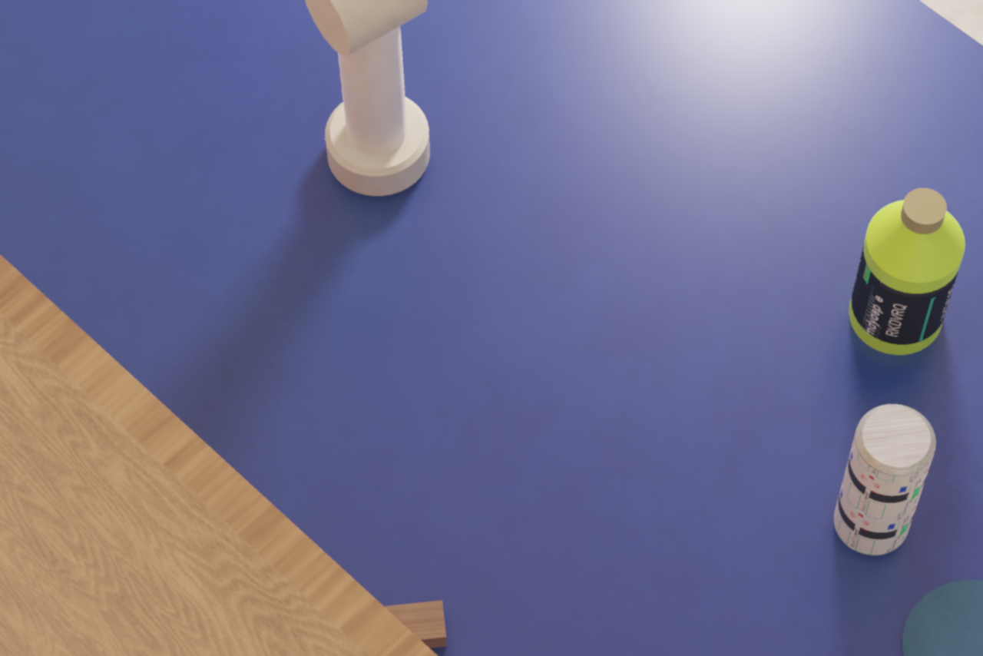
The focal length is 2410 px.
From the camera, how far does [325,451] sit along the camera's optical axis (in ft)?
5.71

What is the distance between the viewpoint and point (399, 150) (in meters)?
1.83

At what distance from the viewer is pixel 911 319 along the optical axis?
173.2cm

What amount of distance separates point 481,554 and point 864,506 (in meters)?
0.27

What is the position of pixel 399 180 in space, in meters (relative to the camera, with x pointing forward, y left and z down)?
(1.835, 0.070, -0.112)

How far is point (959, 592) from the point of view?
1.68 meters

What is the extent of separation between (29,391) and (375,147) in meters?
0.68

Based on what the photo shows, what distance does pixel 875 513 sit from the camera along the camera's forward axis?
1634mm

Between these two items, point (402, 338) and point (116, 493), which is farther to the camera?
point (402, 338)

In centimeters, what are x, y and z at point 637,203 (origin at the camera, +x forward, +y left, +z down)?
(184.4, -11.2, -9.5)

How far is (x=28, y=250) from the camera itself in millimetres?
1828

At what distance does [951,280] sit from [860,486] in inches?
7.25

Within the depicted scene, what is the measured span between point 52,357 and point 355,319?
0.71m

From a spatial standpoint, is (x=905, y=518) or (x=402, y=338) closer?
(x=905, y=518)

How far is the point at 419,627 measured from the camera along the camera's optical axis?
165.4cm

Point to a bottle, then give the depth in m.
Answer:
(906,273), 1.686 m

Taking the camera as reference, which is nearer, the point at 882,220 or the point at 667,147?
the point at 882,220

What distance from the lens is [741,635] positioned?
1.67 meters
